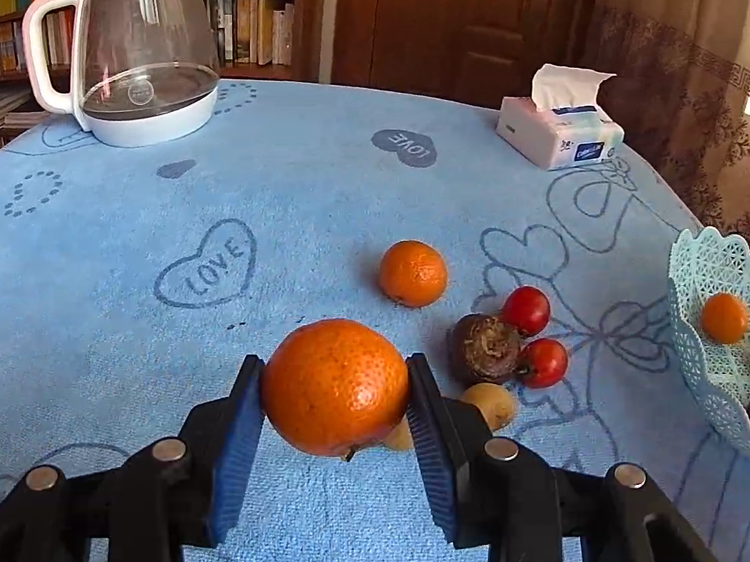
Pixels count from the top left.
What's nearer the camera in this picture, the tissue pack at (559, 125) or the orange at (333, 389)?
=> the orange
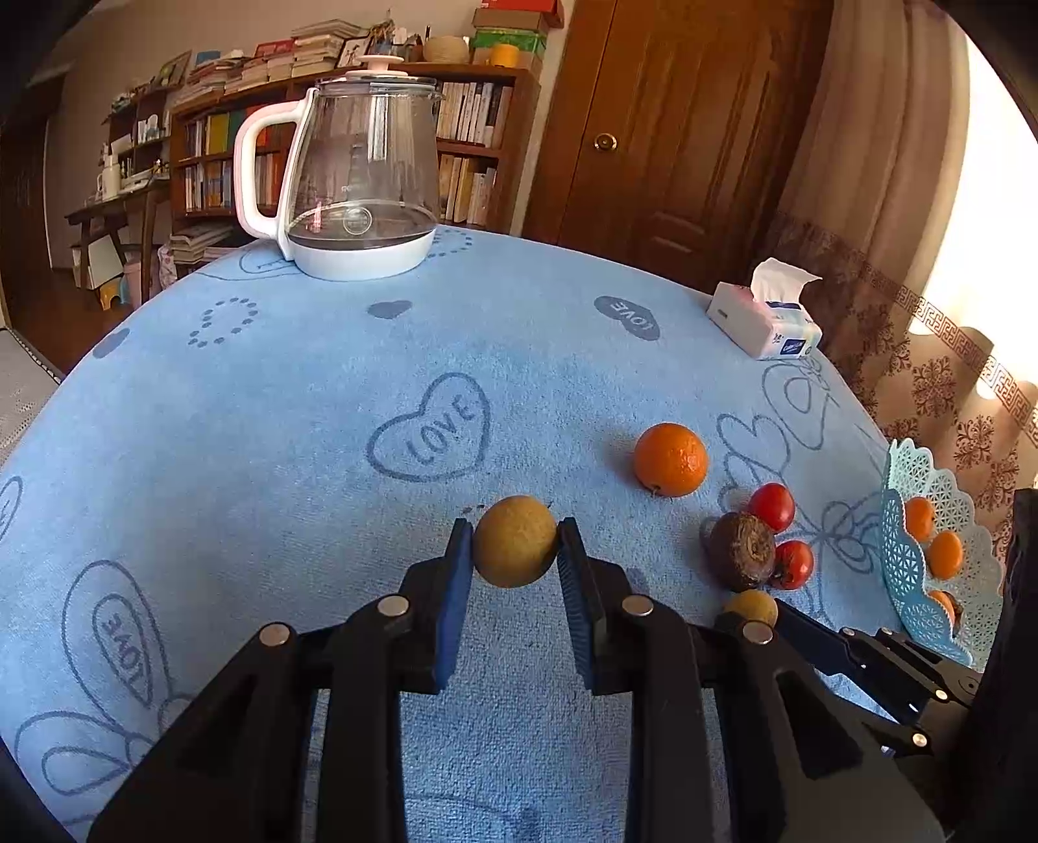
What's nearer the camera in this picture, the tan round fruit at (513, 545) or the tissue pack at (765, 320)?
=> the tan round fruit
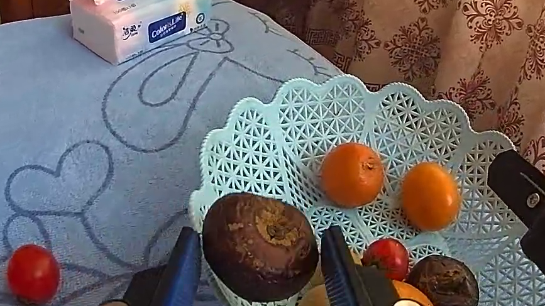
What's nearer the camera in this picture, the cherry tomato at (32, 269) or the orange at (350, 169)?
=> the cherry tomato
